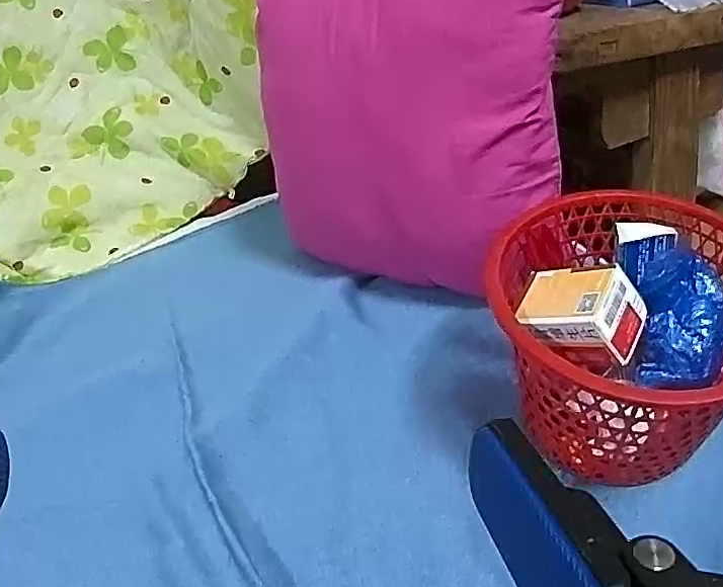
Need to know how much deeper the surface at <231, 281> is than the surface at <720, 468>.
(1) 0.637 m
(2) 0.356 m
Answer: 2
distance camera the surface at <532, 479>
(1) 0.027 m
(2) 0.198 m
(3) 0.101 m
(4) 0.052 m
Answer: 3
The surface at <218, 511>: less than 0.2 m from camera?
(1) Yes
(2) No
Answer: 2
